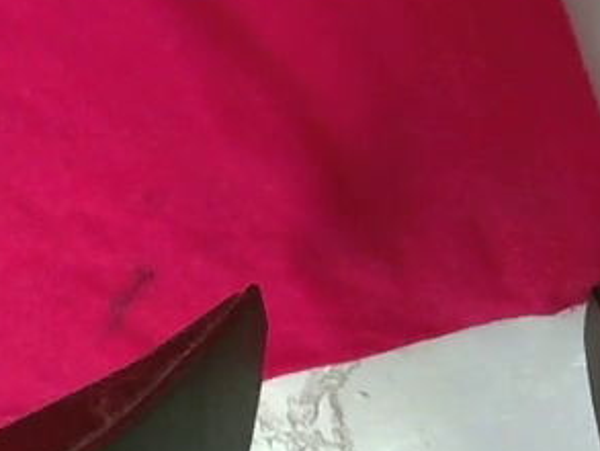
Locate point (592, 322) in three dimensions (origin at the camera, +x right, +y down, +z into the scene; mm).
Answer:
(53, 18, 141)

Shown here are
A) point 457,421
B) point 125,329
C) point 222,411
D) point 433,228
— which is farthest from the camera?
point 125,329

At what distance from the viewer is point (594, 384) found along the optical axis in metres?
0.140

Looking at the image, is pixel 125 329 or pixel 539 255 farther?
pixel 125 329

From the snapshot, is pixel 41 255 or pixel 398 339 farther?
pixel 41 255

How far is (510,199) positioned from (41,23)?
9.5cm

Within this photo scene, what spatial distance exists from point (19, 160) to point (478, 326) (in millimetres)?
103

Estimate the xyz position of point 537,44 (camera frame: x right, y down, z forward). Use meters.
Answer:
(0.038, -0.029, 0.124)

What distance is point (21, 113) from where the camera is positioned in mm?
174

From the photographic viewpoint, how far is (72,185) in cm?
17.9

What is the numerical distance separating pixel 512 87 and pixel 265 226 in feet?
0.195

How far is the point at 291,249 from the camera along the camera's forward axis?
0.165 metres

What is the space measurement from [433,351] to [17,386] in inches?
4.50

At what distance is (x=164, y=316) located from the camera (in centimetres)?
18.8

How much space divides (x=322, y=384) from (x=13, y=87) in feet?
0.295

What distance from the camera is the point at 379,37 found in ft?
0.442

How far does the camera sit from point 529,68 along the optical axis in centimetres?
12.7

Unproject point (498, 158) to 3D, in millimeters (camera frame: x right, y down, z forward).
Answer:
(35, -12, 137)

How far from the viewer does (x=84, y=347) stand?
0.202m

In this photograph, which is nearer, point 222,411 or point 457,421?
point 222,411

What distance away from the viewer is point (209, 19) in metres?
0.146

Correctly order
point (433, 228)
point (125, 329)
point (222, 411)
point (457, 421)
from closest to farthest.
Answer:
1. point (222, 411)
2. point (433, 228)
3. point (457, 421)
4. point (125, 329)

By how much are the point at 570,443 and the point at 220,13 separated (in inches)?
4.43
